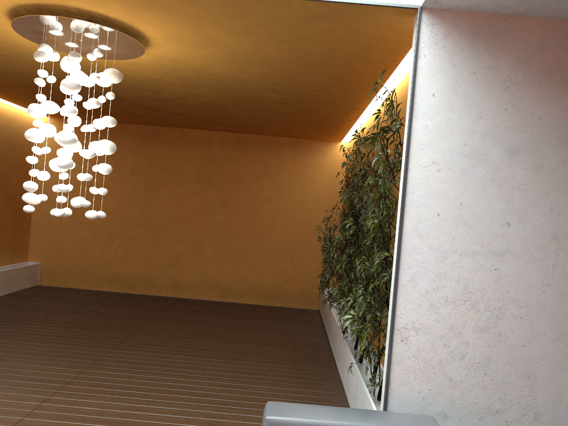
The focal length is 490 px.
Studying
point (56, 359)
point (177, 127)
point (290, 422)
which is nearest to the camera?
point (290, 422)

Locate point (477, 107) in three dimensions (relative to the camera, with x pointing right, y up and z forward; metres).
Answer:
(1.18, 0.64, 3.01)

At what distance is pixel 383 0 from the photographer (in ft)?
9.88

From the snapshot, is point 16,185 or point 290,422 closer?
point 290,422

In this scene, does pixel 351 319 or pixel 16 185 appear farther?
pixel 16 185

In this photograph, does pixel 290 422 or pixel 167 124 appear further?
pixel 167 124

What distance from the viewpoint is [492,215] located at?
118 inches

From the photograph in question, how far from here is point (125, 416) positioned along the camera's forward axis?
12.4 ft

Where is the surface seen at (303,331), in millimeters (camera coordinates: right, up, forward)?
(271, -1683, 6958)

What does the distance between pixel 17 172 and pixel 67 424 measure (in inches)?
231

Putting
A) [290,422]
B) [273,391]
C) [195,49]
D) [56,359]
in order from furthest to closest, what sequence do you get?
[56,359] > [273,391] > [195,49] > [290,422]

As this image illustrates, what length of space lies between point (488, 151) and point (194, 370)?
11.5ft

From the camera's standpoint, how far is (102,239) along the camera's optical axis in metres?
8.76

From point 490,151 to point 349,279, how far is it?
1.83 metres

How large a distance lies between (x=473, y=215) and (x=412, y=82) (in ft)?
2.93

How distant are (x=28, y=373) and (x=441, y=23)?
447 centimetres

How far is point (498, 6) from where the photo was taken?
2.90 m

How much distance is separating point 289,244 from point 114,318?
10.7 ft

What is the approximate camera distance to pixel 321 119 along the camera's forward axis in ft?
22.3

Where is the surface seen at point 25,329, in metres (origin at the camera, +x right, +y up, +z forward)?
(-3.09, -1.39, 5.87)

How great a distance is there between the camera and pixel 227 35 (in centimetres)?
379

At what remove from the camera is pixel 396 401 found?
3.02 metres

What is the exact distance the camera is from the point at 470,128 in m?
3.01
